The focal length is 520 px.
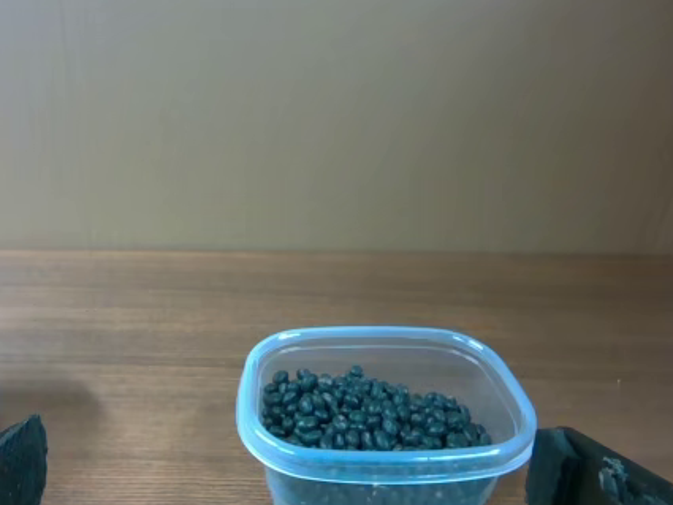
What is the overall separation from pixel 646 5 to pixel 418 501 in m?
0.567

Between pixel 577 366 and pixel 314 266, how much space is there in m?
0.287

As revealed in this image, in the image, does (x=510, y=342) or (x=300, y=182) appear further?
(x=300, y=182)

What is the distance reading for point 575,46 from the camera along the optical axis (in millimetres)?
578

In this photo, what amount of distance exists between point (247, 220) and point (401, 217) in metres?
0.188

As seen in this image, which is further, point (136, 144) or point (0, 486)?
point (136, 144)

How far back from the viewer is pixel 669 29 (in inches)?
22.87

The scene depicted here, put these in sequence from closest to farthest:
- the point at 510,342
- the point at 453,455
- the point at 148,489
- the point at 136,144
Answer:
the point at 453,455 → the point at 148,489 → the point at 510,342 → the point at 136,144

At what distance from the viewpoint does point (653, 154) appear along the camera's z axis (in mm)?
640

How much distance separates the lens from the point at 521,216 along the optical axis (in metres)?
0.656

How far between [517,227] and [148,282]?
0.450m

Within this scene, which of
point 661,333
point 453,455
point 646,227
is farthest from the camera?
point 646,227

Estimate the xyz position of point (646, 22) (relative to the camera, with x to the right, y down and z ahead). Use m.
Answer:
(0.329, -0.245, 0.576)

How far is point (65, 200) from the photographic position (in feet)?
1.921

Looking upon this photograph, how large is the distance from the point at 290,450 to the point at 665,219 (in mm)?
632

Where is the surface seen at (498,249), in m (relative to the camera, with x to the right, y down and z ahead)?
(0.204, -0.004, 0.674)

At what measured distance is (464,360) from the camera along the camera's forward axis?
1.112 feet

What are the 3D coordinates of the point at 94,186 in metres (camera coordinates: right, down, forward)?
(-0.285, -0.078, 0.582)

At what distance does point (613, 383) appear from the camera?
43.5 centimetres

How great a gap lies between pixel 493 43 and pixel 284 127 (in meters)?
0.241

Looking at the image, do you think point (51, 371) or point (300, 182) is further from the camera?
point (300, 182)

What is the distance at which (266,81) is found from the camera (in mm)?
557

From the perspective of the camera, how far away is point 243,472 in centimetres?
31.9
